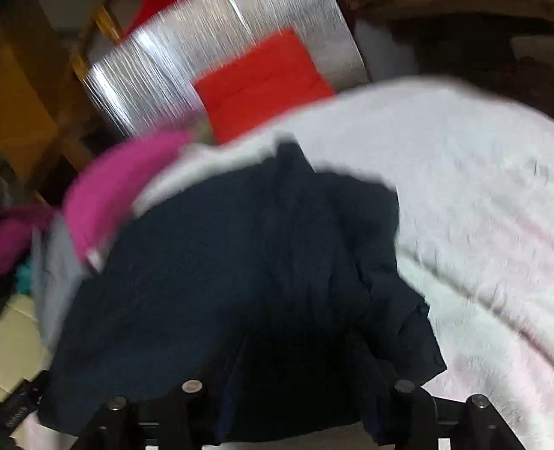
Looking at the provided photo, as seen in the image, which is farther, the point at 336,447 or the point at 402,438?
the point at 336,447

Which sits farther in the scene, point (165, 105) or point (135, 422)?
point (165, 105)

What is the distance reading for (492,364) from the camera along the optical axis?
9.4 centimetres

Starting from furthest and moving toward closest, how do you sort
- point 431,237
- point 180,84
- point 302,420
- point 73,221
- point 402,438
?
point 180,84, point 73,221, point 431,237, point 302,420, point 402,438

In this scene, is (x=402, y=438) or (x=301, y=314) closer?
(x=402, y=438)

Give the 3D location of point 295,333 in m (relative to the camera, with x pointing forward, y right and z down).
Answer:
(0.120, 0.009, 0.052)

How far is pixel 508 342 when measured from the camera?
9.5 centimetres

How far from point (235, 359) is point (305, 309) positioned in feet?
0.151

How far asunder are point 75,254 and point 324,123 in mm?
725

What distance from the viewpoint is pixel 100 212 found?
507 mm

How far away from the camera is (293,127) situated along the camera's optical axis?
1.836 feet

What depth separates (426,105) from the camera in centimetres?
37.8

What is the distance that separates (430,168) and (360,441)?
26.4 cm

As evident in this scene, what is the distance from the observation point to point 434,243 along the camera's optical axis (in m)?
0.171

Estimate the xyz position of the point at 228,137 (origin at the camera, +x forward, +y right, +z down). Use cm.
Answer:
(75.0, -14.6, -26.5)

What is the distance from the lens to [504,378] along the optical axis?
0.083 meters

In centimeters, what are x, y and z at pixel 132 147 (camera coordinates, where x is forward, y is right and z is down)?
(58.0, -36.6, -21.1)

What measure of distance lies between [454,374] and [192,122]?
1081 millimetres

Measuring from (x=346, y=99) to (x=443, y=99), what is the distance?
0.255 m

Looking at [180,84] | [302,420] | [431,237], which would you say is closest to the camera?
[302,420]

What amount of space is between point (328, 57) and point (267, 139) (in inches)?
20.74

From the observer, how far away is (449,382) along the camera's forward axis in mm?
102

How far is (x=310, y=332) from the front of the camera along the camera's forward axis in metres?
0.118
